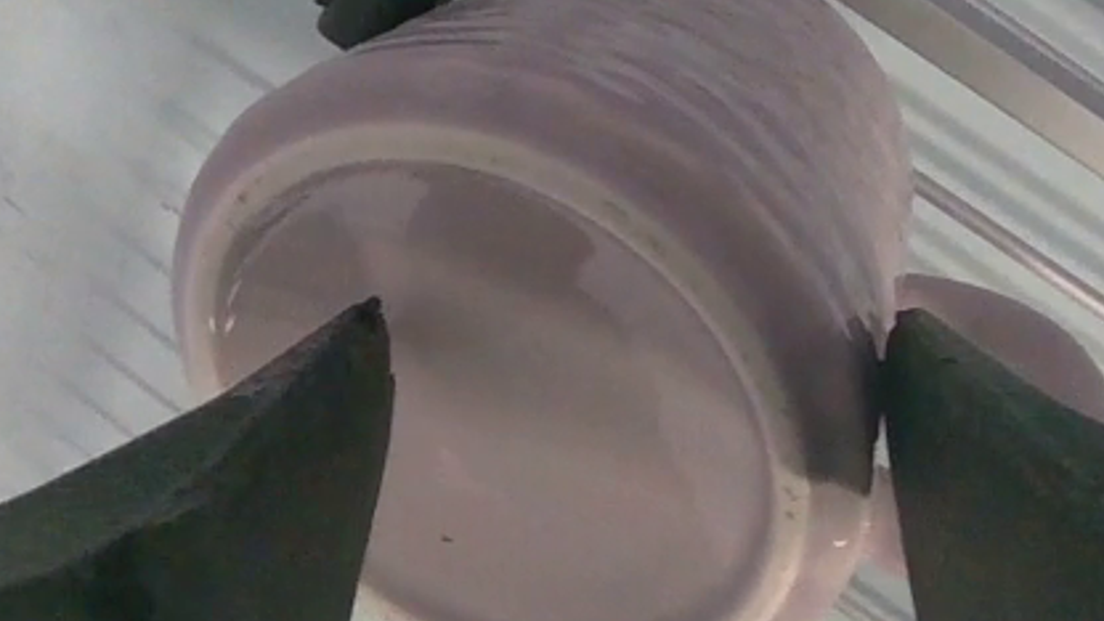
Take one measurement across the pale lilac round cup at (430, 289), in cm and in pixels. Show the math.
Physical size ≈ 8.8 cm
Endpoints: (175, 258), (876, 345)
Size in pixels = √((876 - 175)² + (345 - 258)²) = 706 px
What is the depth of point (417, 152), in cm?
12.6
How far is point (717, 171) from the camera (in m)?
0.123
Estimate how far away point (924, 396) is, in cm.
12.4
